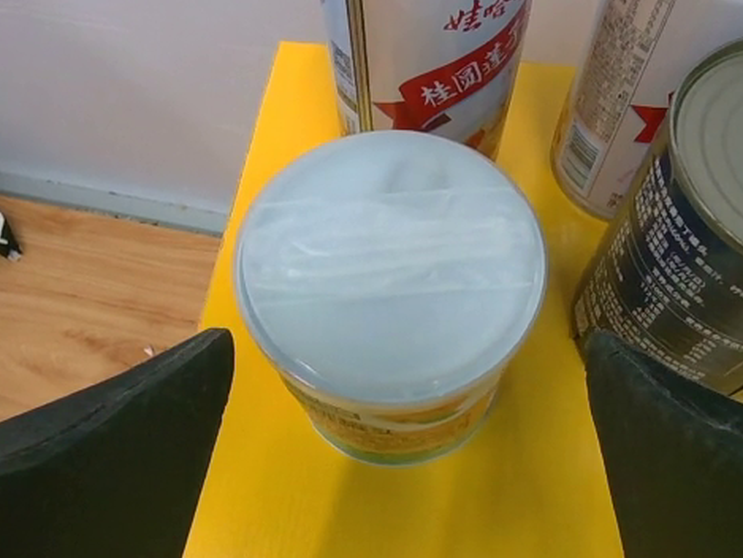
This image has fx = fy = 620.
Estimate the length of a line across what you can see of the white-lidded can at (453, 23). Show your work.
Physical span ≈ 5.9 cm
Edge pixels: (327, 23), (526, 23)
Span in pixels = 526 - 327 = 199 px
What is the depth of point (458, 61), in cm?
17.7
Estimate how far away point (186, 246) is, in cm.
63.7
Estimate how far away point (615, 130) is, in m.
0.210
